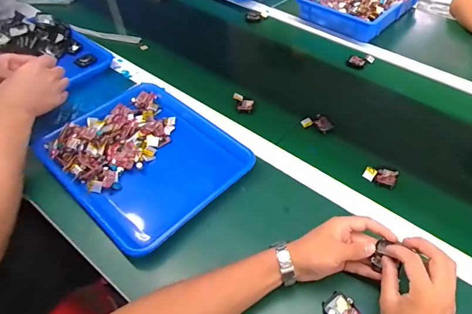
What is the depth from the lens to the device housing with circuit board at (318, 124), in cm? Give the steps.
Edges: (303, 119), (333, 127)
Real size across the view ≈ 6.4 cm
Apparent size = sqrt((333 - 303)^2 + (127 - 119)^2) = 31 px
Focal length ≈ 350 px
Depth = focal length * real size / apparent size = 350 * 6.4 / 31 = 72.3 cm
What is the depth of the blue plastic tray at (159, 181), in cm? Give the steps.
Edges: (83, 210), (198, 113)
Real size across the view ≈ 27.4 cm
Apparent size = sqrt((198 - 83)^2 + (210 - 113)^2) = 150 px
Depth = focal length * real size / apparent size = 350 * 27.4 / 150 = 63.9 cm
